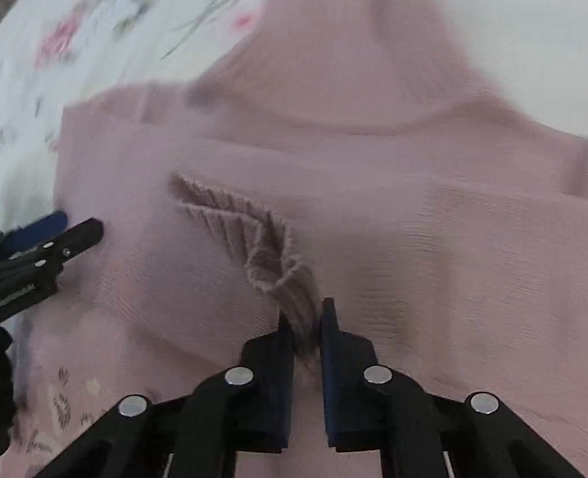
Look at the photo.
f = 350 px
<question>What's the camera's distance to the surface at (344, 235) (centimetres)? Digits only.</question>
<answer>18.1</answer>
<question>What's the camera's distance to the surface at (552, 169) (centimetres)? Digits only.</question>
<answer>15.0</answer>
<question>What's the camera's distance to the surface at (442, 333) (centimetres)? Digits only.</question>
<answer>15.4</answer>
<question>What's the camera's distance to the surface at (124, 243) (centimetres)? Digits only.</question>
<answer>21.8</answer>
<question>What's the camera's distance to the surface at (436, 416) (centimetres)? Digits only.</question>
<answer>6.1</answer>
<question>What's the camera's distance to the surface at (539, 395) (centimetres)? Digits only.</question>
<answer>12.8</answer>
